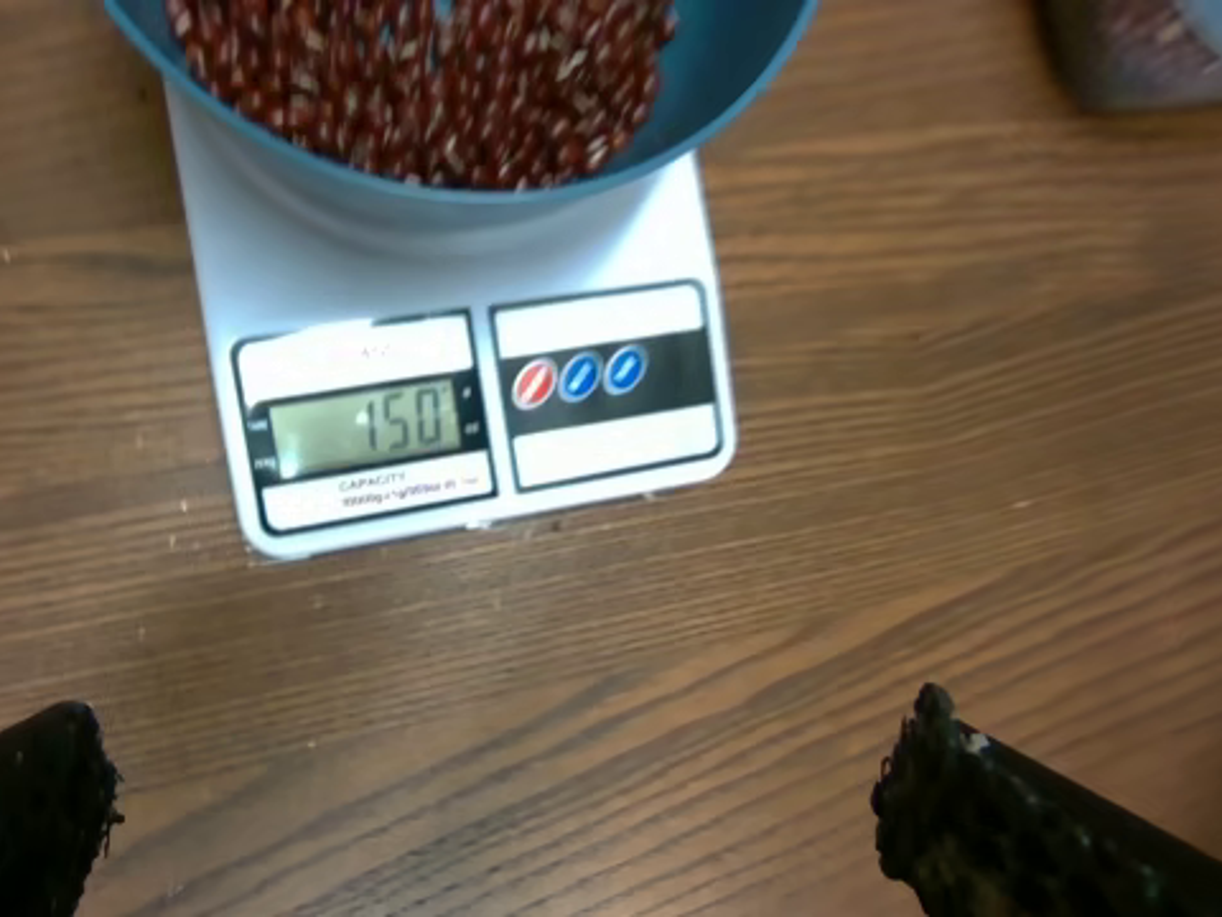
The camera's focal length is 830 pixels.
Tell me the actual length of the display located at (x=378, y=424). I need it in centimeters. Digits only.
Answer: 5.2
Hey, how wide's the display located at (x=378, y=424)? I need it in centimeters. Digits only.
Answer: 2.0
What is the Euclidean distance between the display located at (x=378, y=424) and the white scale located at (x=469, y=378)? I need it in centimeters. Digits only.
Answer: 3.0
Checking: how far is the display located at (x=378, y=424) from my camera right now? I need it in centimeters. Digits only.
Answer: 23.7
